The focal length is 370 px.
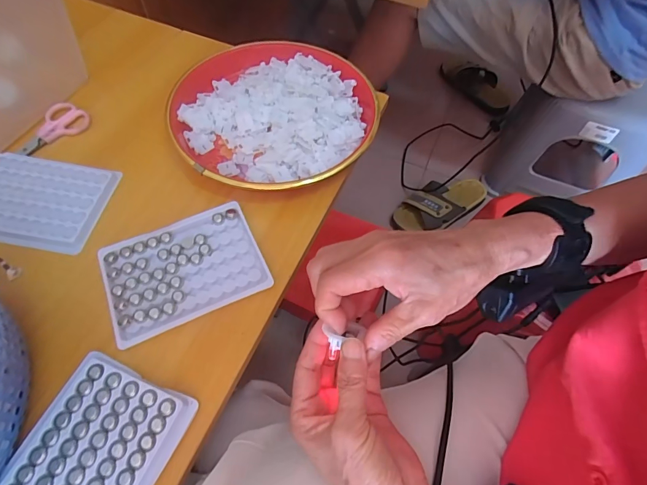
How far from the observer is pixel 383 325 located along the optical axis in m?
0.241

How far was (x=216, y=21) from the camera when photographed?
2.954 ft

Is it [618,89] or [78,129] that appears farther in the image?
[618,89]

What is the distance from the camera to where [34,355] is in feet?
0.951

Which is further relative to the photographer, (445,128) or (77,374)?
(445,128)

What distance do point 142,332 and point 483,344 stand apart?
304 mm

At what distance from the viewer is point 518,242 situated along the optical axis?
24.4 centimetres

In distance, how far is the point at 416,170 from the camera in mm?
1032

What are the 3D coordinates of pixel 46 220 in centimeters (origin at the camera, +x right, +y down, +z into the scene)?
(-25.4, -2.1, 34.1)

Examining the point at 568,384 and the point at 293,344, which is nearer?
the point at 568,384

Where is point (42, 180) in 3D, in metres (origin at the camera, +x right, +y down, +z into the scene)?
(-0.273, -0.060, 0.361)

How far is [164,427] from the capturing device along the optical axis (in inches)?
10.18

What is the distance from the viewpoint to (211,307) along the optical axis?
1.002ft

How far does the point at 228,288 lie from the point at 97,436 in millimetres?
134

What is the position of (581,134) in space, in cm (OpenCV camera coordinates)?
(54.2, -22.7, 78.1)

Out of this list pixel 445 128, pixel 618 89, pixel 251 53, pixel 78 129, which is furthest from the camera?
pixel 445 128

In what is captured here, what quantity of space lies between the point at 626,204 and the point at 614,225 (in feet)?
0.062

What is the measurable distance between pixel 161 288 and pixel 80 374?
82 millimetres

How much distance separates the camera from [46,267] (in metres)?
0.327

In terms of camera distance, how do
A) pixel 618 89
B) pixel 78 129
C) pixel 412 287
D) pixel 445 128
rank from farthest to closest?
pixel 445 128 > pixel 618 89 > pixel 78 129 > pixel 412 287

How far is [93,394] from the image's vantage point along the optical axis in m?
0.267

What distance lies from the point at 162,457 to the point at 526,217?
30.1 cm

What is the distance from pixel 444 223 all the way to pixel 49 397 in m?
0.831
